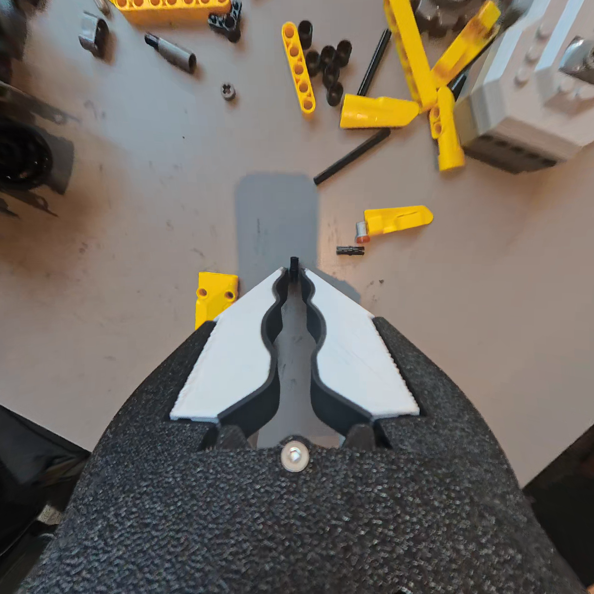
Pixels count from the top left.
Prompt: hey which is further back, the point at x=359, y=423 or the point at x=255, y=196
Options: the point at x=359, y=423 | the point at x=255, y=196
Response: the point at x=255, y=196

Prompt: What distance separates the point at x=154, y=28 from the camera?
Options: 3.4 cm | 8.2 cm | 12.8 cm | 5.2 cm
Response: 12.8 cm

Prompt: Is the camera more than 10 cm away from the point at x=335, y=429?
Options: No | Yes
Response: No

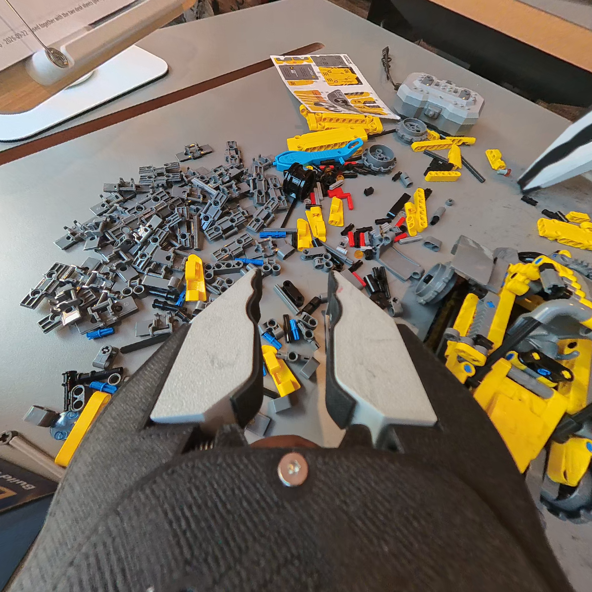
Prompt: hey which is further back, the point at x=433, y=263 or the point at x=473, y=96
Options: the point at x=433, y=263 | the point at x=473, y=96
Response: the point at x=473, y=96

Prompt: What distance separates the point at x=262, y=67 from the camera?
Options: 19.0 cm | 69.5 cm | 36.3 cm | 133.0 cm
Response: 36.3 cm

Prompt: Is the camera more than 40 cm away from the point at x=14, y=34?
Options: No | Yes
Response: No

